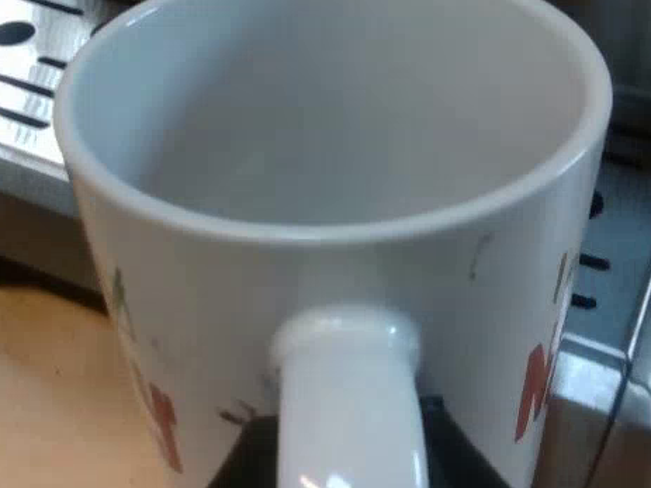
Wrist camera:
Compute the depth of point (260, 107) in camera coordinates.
177 mm
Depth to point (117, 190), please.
113 mm
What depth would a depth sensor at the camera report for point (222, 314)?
114 mm
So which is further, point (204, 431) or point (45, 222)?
point (45, 222)
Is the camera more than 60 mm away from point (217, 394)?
yes
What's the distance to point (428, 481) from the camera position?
89 mm
